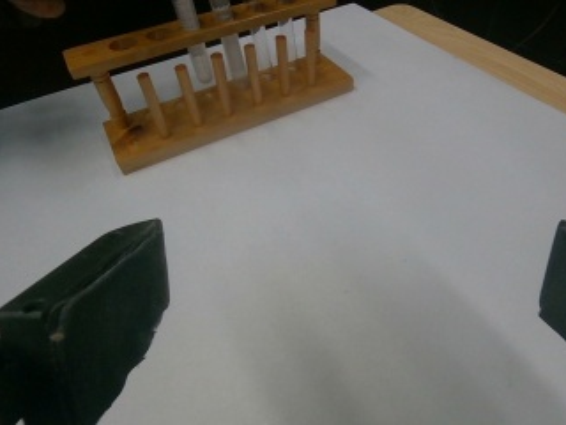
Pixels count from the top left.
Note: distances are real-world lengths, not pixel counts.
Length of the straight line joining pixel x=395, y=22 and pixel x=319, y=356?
0.504 m
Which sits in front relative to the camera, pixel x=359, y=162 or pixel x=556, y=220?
pixel x=556, y=220
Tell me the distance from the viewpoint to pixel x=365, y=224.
0.283 m
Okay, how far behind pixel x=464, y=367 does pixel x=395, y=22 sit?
0.337 m
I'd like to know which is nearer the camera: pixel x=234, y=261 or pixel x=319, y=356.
pixel x=319, y=356
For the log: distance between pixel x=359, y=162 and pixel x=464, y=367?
0.181 m
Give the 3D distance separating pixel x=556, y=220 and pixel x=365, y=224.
0.140 m
